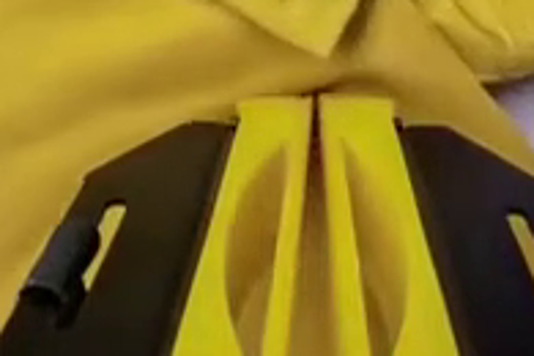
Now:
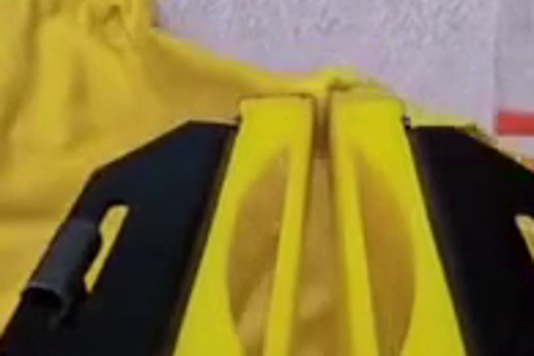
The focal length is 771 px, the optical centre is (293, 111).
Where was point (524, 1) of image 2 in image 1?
out of view
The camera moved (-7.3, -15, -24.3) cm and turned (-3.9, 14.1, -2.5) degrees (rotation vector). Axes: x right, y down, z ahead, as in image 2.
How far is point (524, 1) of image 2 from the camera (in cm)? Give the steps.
Match in image 1: out of view, so can't triangulate
Depth by eye ~ 55.0 cm
